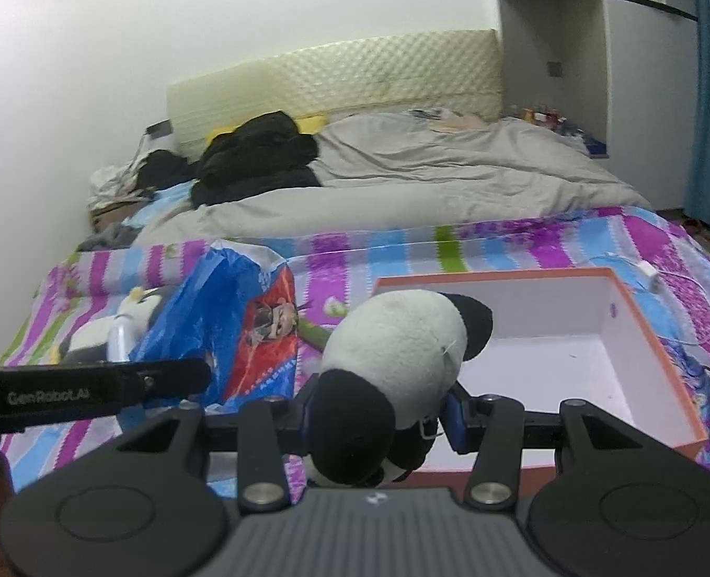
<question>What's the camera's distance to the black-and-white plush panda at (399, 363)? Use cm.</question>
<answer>11.3 cm</answer>
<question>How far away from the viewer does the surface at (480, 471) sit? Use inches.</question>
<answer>2.7 in</answer>
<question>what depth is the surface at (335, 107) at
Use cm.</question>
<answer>187.4 cm</answer>
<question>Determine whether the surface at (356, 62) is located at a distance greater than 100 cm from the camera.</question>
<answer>yes</answer>
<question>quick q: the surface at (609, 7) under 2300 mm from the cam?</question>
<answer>yes</answer>
